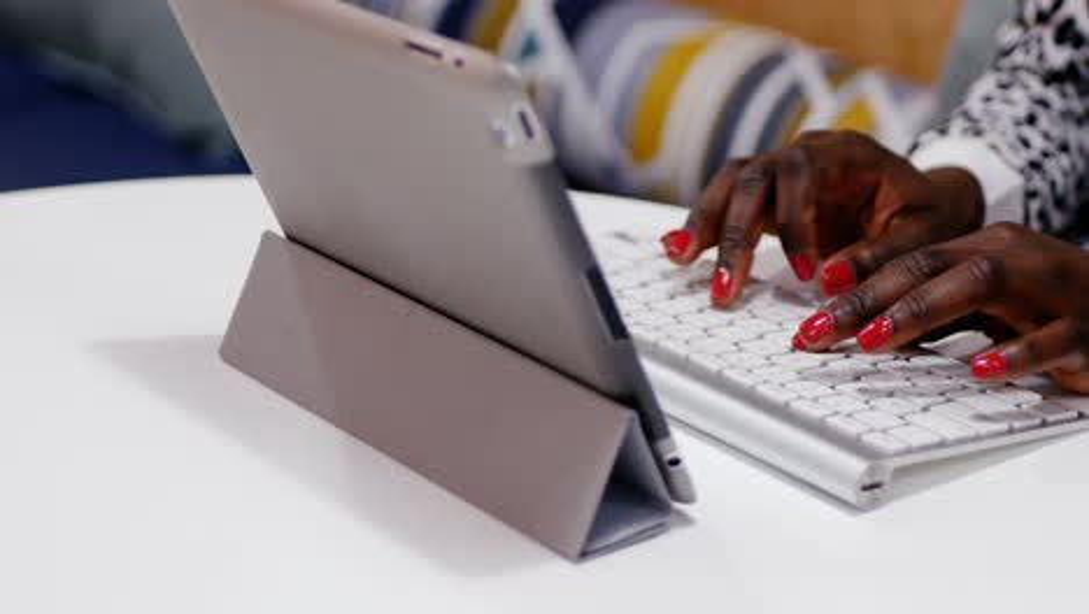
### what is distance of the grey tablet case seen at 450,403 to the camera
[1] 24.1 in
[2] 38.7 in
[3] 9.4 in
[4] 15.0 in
2

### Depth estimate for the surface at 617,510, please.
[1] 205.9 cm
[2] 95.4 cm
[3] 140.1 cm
2

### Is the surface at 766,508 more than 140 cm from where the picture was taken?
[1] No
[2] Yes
1

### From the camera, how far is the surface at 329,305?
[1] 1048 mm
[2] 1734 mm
1

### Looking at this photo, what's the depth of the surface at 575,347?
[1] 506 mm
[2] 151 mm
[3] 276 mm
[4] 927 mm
4

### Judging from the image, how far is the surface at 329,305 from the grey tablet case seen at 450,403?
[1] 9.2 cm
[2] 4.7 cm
1

